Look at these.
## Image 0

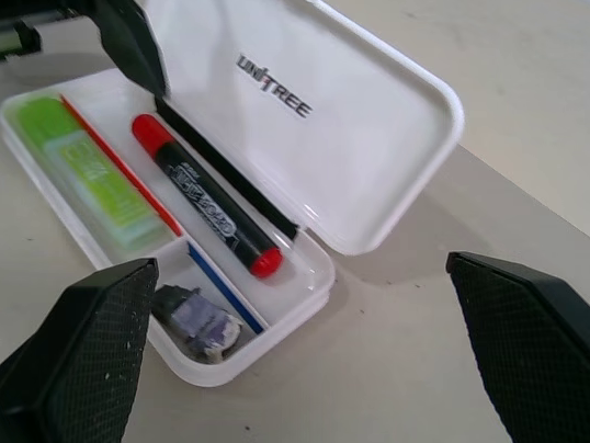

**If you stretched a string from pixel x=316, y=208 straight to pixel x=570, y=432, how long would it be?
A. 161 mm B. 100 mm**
A. 161 mm

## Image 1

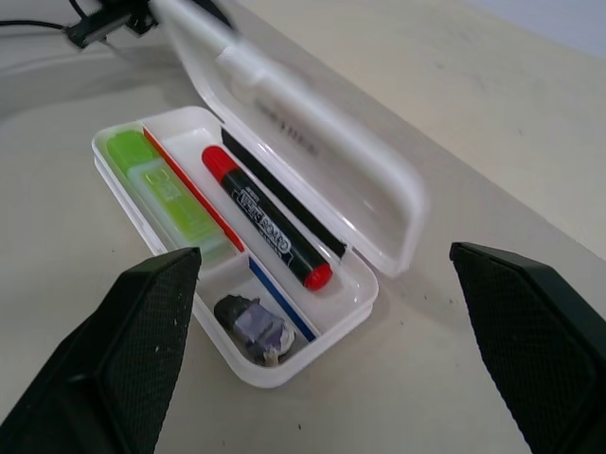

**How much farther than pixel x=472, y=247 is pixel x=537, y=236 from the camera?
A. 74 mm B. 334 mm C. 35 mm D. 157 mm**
D. 157 mm

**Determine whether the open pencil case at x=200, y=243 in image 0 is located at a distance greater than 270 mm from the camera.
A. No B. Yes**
A. No

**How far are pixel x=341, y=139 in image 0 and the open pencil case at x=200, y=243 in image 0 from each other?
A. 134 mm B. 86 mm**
B. 86 mm

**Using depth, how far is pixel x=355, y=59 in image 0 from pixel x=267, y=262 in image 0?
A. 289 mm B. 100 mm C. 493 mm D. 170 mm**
B. 100 mm

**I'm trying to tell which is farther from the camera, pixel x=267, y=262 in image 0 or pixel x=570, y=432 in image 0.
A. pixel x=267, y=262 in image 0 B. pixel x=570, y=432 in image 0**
A. pixel x=267, y=262 in image 0

